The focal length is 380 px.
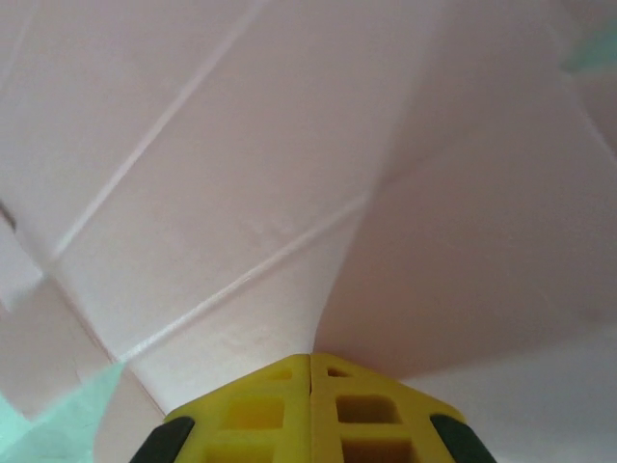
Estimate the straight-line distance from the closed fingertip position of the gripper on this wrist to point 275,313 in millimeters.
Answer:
17

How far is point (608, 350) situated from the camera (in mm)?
67

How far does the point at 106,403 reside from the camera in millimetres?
140

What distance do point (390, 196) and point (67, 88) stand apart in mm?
89

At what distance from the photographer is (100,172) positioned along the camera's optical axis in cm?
10.4

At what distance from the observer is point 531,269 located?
0.065m

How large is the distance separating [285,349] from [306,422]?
36mm

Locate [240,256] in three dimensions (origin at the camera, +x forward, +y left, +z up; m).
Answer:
(0.094, 0.016, -0.006)

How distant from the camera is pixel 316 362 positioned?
8.4cm

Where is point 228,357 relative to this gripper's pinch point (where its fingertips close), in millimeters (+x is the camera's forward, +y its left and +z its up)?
(15, 23, 0)

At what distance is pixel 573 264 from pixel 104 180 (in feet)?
0.363

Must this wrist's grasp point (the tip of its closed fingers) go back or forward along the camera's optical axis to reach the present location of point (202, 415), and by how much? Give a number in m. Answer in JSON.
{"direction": "back", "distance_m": 0.029}

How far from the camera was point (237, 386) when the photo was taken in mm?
74

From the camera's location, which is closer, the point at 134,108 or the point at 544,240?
the point at 544,240

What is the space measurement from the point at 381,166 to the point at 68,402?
0.519 ft

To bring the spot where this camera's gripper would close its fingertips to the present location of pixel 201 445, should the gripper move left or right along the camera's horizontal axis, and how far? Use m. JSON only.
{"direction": "left", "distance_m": 0.017}

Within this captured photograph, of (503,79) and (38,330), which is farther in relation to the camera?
(38,330)

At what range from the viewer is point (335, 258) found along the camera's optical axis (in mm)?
80

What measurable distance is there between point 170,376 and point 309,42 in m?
0.106

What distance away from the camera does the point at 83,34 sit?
0.298 feet

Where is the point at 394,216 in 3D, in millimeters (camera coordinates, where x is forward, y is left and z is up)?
(72, -17, 3)

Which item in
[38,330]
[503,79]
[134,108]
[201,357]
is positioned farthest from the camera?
[38,330]

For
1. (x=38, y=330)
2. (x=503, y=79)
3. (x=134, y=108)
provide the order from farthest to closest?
(x=38, y=330)
(x=134, y=108)
(x=503, y=79)

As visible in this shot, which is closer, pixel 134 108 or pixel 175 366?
pixel 134 108

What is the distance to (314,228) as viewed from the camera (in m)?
0.080

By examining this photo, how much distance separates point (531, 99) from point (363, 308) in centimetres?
4.9

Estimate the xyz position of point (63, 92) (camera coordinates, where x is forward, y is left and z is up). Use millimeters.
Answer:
(100, 64, 37)
